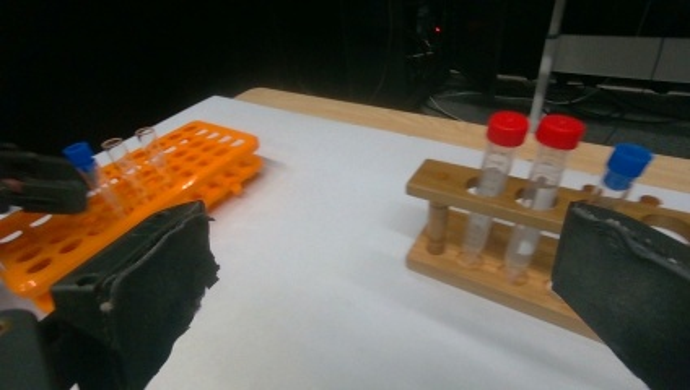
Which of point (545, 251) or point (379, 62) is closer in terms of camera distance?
point (545, 251)

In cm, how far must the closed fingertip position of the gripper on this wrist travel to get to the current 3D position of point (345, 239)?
20.8

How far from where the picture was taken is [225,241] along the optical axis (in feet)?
1.103

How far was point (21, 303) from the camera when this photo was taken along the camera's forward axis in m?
0.304

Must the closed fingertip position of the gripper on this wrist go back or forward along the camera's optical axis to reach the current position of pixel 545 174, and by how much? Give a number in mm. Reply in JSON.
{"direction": "forward", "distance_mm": 78}

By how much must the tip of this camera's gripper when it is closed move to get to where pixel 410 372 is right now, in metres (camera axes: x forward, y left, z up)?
(0.107, -0.033, -0.103)

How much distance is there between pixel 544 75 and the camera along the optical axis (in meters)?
1.469

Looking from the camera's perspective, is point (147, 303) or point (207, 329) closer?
point (147, 303)

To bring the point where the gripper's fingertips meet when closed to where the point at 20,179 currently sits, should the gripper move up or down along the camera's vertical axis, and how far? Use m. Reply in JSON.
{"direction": "up", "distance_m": 0.020}

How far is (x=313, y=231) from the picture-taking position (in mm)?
332

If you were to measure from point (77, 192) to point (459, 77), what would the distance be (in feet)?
7.057

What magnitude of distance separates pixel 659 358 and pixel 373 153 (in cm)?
37.2

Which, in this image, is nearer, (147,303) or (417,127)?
(147,303)

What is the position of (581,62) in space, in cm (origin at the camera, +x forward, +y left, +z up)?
(139.8, -95.1, 53.3)

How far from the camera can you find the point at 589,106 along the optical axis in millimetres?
1661

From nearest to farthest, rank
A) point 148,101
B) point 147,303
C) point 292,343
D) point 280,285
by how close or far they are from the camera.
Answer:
point 147,303 → point 292,343 → point 280,285 → point 148,101

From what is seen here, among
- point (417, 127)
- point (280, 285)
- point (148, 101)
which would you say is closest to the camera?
point (280, 285)

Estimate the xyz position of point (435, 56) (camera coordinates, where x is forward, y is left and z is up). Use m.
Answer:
(1.895, -0.494, 0.753)

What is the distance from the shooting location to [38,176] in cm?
27.2

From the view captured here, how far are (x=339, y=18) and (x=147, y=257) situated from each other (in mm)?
1580

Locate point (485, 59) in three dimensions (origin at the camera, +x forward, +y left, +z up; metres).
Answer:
(1.599, -0.647, 0.622)

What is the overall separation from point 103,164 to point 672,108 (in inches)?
83.43

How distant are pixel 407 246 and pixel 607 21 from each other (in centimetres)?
173.4

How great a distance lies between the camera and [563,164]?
18.6 cm

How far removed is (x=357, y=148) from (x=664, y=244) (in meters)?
0.384

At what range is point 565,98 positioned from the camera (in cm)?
174.2

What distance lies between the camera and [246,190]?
397mm
